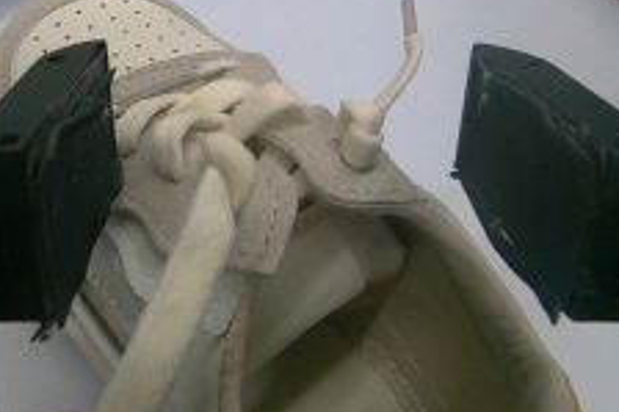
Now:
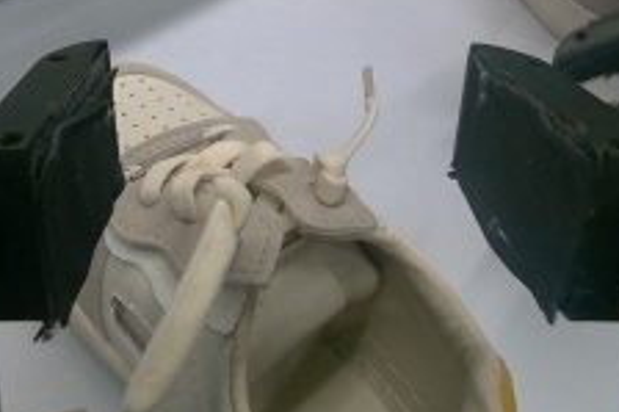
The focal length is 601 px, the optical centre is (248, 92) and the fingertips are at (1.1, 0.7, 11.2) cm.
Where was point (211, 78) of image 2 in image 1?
[211, 4]
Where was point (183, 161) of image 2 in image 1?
[171, 102]
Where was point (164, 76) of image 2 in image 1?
out of view
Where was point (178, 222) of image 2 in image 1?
[159, 180]
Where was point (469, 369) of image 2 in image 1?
[524, 382]
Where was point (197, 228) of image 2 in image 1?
[184, 192]
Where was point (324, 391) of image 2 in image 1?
[327, 381]
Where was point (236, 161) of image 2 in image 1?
[238, 106]
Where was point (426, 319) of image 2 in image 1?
[462, 309]
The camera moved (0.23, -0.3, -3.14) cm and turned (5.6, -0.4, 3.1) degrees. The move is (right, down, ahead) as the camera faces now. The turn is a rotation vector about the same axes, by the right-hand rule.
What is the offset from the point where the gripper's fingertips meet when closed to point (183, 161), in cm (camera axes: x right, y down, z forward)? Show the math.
Match in image 1: (171, 102)
Lens distortion: small
With the camera's turn undone = (171, 102) rotated by (-5.6, 0.4, -3.1) degrees = (177, 165)
Disparity in x = 177 − 183 = -6 px, too small to triangulate
Estimated depth ≈ 14.4 cm
Right of the camera = (x − centre x) × depth ÷ focal length = (183 − 248) × 14.4 ÷ 601 = -1.6 cm
Down from the camera = (y − centre y) × depth ÷ focal length = (161 − 92) × 14.4 ÷ 601 = 1.7 cm
From the fingertips = (right, down, depth) − fingertips = (-1.6, 1.7, 14.4) − (1.1, 0.7, 11.2) = (-2.7, 1.0, 3.2) cm
Between the fingers? no
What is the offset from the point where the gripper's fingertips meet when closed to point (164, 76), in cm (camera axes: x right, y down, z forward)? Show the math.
Match in image 1: out of view, so can't triangulate
Estimated depth ≈ 18.7 cm
Right of the camera = (x − centre x) × depth ÷ focal length = (164 − 248) × 18.7 ÷ 601 = -2.6 cm
Down from the camera = (y − centre y) × depth ÷ focal length = (76 − 92) × 18.7 ÷ 601 = -0.5 cm
From the fingertips = (right, down, depth) − fingertips = (-2.6, -0.5, 18.7) − (1.1, 0.7, 11.2) = (-3.7, -1.2, 7.5) cm
Between the fingers? no
